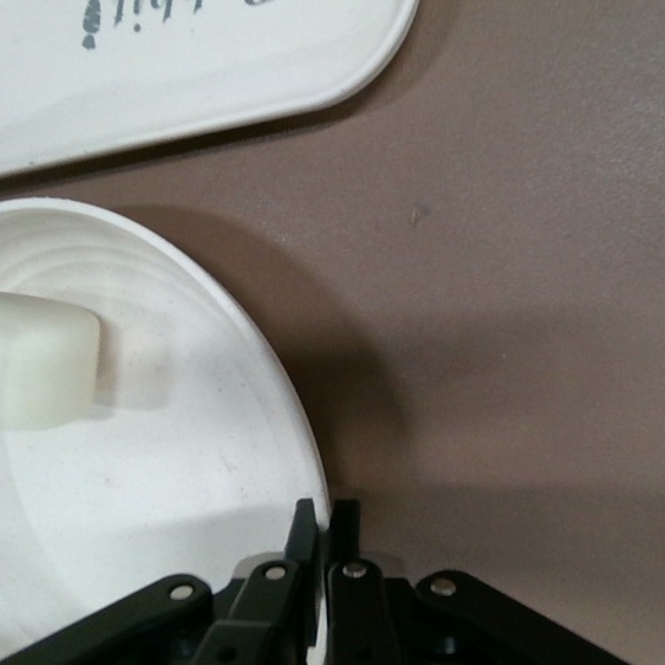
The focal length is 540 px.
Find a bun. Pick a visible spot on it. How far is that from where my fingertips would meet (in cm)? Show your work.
Where the fingertips would meet: pixel (328, 529), depth: about 16.4 cm
Bun: pixel (7, 360), depth: about 15.7 cm
Forward = object depth - fingertip depth = 15.7 - 16.4 = -0.7 cm
Right of the fingertips: about -9.4 cm
Down from the fingertips: about -5.2 cm
Distance = sqrt(forward^2 + right^2 + down^2) = sqrt((-0.7)^2 + (-9.4)^2 + (-5.2)^2) = 10.8 cm
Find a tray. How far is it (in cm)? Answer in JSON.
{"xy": [125, 57], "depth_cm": 17.0}
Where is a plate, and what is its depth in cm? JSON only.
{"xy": [125, 556], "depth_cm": 20.0}
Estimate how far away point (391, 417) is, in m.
0.16
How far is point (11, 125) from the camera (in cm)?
18.8
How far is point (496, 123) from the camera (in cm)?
14.0
